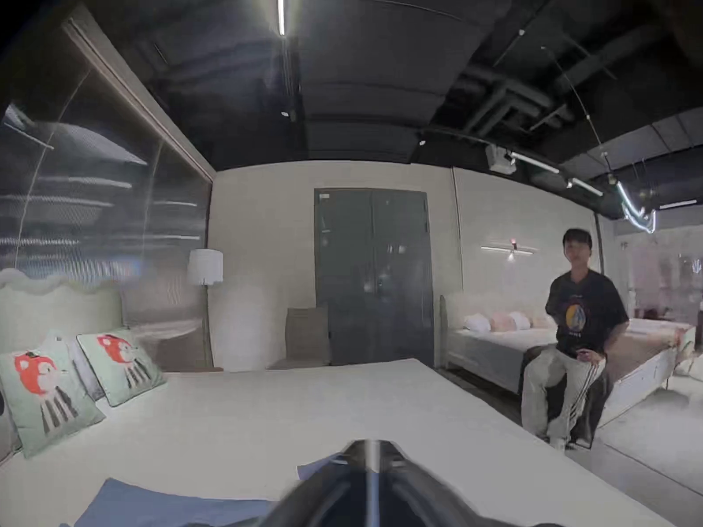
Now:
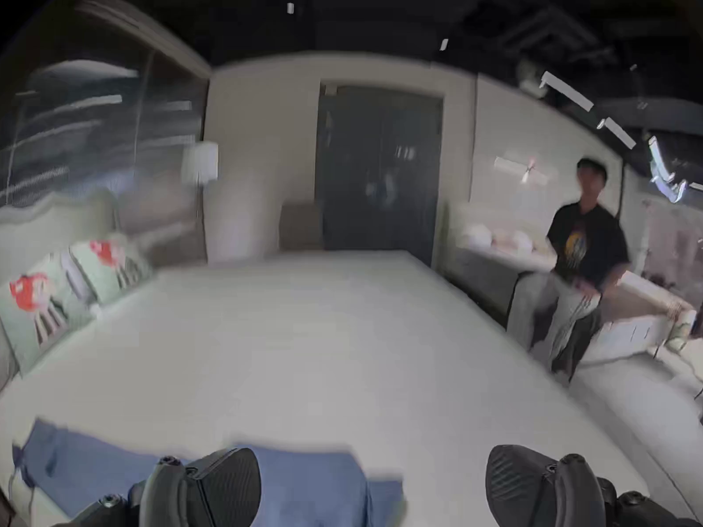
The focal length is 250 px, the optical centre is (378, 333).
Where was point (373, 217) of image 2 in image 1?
[373, 317]
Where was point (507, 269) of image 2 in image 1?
[510, 349]
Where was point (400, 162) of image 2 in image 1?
[393, 258]
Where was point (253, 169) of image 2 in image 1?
[256, 272]
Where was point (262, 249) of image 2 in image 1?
[267, 352]
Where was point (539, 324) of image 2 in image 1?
[551, 398]
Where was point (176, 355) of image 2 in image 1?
[206, 487]
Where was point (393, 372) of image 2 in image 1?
hidden
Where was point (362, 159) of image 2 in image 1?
[359, 260]
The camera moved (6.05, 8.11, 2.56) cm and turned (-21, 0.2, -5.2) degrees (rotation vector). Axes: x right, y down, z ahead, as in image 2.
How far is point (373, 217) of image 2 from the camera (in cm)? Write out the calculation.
Match in image 1: (373, 317)
Lens distortion: too large to triangulate
Estimated depth: about 271.5 cm
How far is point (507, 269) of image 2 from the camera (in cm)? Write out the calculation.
Match in image 1: (510, 349)
Lens distortion: too large to triangulate
Estimated depth: about 175.9 cm
